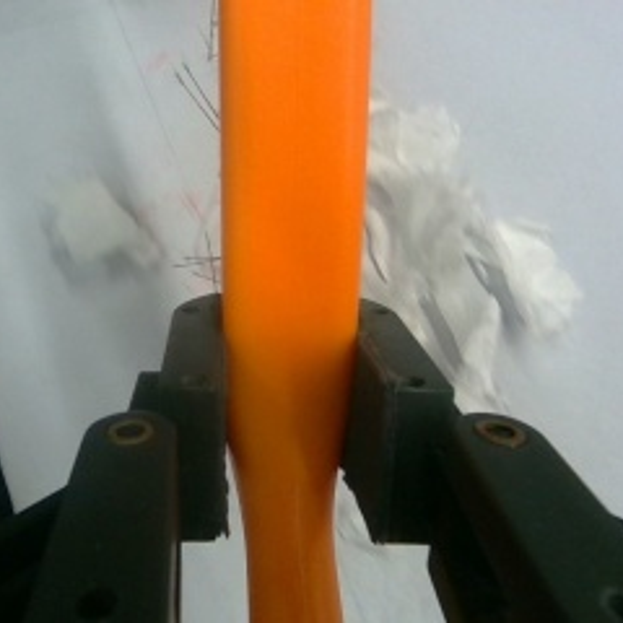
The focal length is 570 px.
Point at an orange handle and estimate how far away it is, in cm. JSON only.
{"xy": [294, 45], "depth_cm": 7.9}
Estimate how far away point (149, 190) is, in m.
0.253
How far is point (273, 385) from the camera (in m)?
0.089
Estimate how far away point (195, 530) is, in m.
0.080
